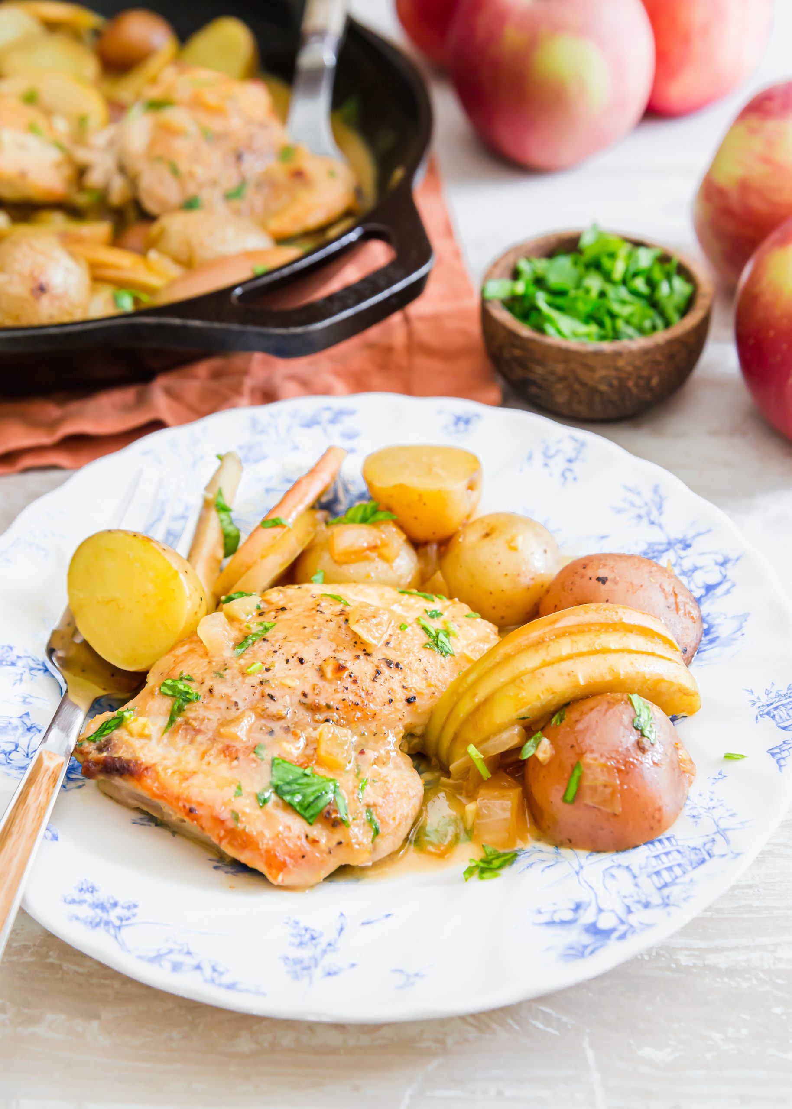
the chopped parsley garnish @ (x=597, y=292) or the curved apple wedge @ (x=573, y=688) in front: the curved apple wedge
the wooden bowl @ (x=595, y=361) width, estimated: 8.5 cm
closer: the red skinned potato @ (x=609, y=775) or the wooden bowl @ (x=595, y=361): the red skinned potato
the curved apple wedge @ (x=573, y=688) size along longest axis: 6.8 cm
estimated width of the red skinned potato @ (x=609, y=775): 4.5 cm
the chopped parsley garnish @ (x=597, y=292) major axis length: 8.5 cm
